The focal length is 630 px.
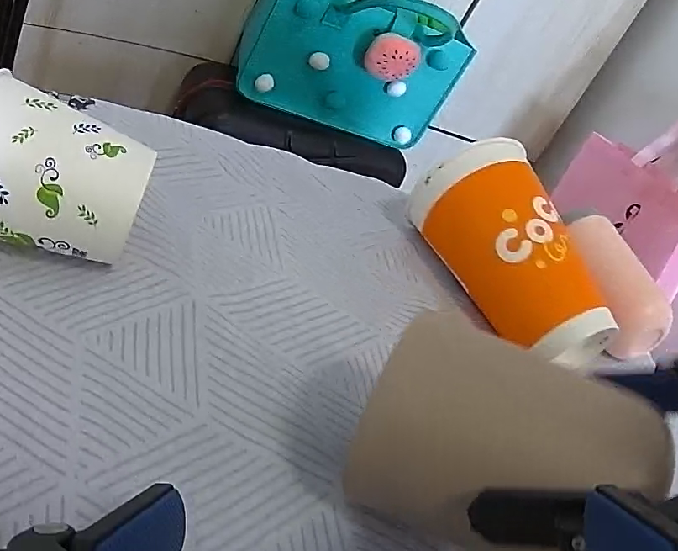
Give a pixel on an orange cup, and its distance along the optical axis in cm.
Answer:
(514, 253), 34.1 cm

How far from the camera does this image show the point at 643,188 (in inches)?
38.08

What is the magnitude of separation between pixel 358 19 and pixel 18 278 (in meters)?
0.65

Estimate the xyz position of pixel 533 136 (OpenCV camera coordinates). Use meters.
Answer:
(0.403, -0.299, 1.257)

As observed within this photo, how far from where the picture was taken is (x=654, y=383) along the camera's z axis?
223 mm

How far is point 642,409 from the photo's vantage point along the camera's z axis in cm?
19.3

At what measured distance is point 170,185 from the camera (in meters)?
0.33

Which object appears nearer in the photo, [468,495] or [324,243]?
[468,495]

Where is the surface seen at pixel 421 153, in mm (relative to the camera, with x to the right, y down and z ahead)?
(158, -240, 1204)

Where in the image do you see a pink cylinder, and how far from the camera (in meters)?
[619,287], 0.406 meters

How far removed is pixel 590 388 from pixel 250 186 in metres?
0.23

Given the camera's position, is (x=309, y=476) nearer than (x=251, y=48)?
Yes

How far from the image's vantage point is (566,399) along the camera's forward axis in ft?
0.62

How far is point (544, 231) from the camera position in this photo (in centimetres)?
34.4

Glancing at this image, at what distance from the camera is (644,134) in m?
1.07

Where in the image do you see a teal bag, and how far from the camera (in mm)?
(363, 51), 806 mm

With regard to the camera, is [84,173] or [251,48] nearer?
[84,173]

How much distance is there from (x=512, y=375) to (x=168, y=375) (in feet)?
0.42

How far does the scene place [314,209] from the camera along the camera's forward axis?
37.9cm

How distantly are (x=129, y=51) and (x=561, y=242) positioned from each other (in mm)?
794

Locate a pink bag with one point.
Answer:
(657, 203)
